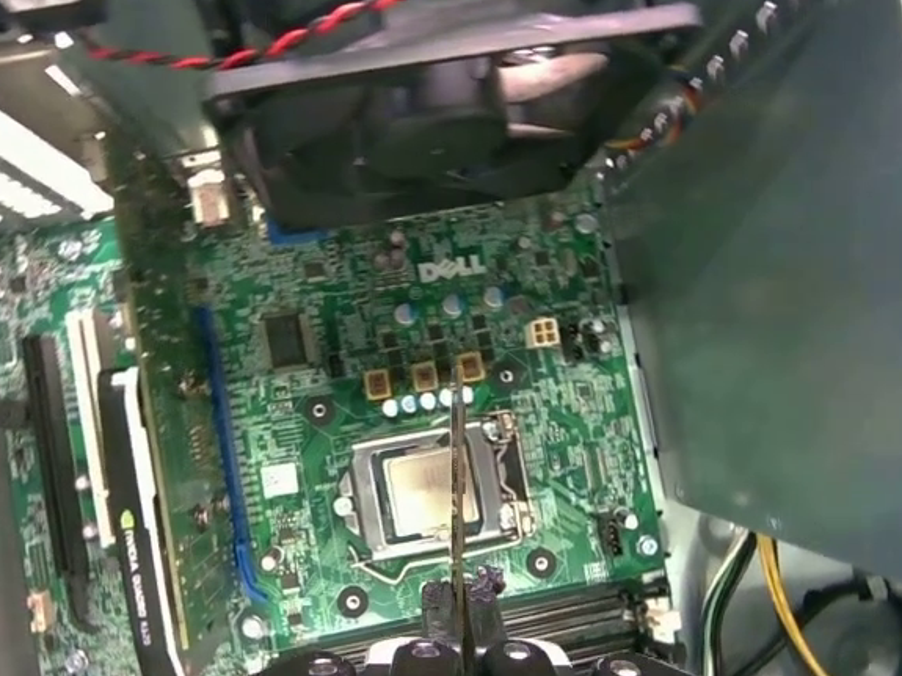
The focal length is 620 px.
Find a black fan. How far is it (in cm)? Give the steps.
Pixel: (438, 90)
Edges: (221, 136), (665, 60)
Apparent size = sqrt((665 - 221)^2 + (136 - 60)^2) = 450 px
Actual size: about 8.8 cm
Depth = focal length * actual size / apparent size = 620 * 8.8 / 450 = 12.1 cm
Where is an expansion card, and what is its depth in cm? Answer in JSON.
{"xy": [141, 499], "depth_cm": 16.9}
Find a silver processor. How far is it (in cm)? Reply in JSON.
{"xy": [425, 494], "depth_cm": 23.8}
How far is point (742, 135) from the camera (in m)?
0.167
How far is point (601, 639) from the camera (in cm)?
24.0
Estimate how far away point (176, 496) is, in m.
0.176
